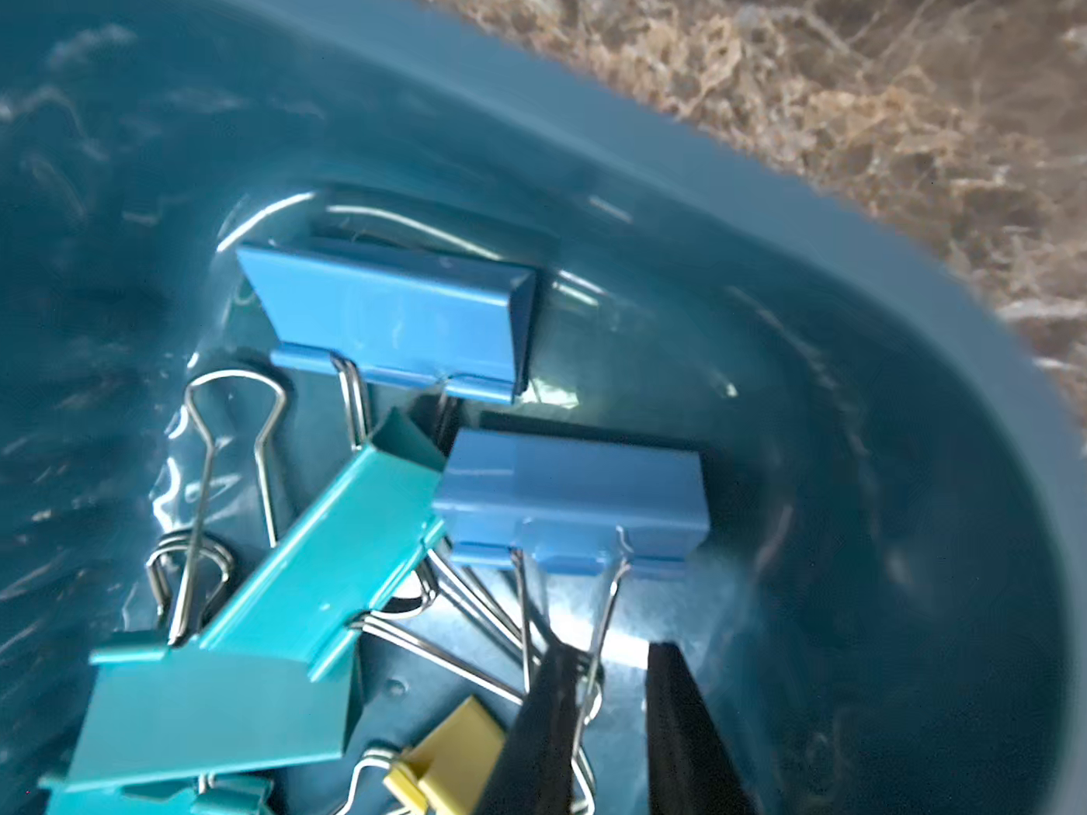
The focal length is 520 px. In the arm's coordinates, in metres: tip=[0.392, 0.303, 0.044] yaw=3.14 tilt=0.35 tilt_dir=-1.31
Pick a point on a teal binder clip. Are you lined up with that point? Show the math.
Teal binder clip: at (182, 810)
Going straight down, the gripper lands at: (616, 606)
Offset right in the picture ≈ -0.097 m
Offset up in the picture ≈ -0.043 m
Picture right, in the arm's axes = (cos(yaw), sin(yaw)) = (cos(3.14), sin(3.14)) = (-1.000, 0.002)
Picture up, in the arm's axes = (-sin(yaw), cos(yaw)) = (-0.002, -1.000)
Move = offset right × picture right + offset up × picture up = -0.097 × (-1.000, 0.002) + (-0.043) × (-0.002, -1.000) = (0.097, 0.043) m
Goal = tip + move = (0.392, 0.303) + (0.097, 0.043) = (0.489, 0.346) m
Distance to move = √(0.097² + 0.043²) = 0.106 m
Lined up (within 0.02 m)? 0.106 ≥ 0.02, so no
